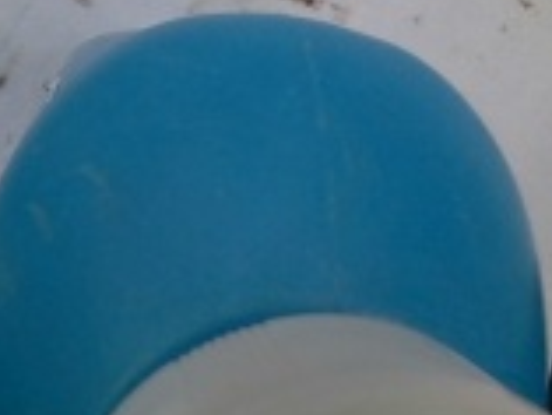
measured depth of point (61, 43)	20.9 cm
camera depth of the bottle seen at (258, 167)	5.6 cm
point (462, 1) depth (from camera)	23.9 cm
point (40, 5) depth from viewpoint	20.6 cm
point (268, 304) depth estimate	5.2 cm
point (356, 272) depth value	5.5 cm
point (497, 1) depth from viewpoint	24.2 cm
